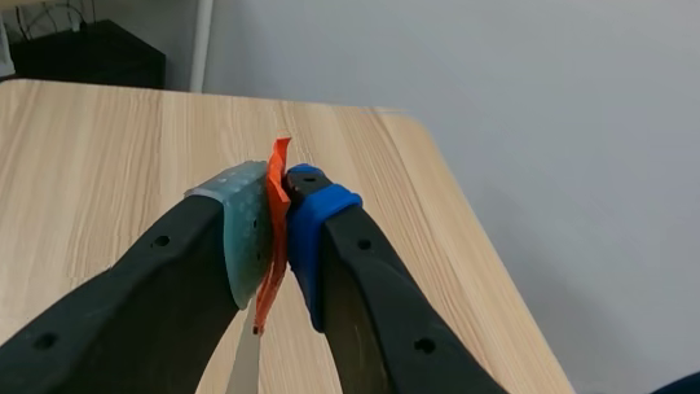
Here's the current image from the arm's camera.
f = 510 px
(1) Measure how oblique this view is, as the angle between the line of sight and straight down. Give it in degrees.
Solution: 48 degrees
